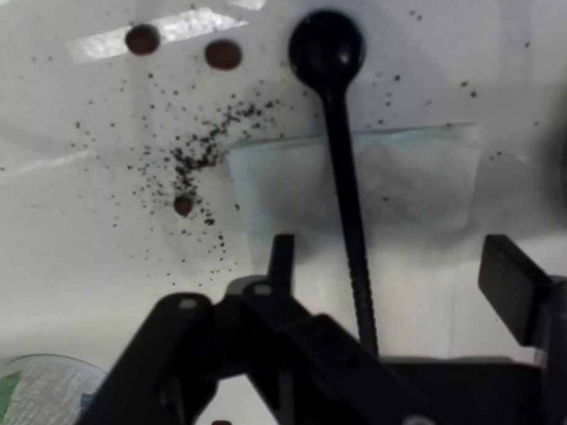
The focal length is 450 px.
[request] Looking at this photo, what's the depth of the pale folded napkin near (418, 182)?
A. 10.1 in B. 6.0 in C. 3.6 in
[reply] B
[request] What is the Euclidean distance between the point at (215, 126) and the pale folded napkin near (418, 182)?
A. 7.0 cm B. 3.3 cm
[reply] A
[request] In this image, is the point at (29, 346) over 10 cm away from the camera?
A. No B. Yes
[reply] B
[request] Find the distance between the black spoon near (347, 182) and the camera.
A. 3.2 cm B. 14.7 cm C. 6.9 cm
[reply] B
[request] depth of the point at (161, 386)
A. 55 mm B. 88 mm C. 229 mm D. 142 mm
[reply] B
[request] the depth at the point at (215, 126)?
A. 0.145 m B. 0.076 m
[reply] A
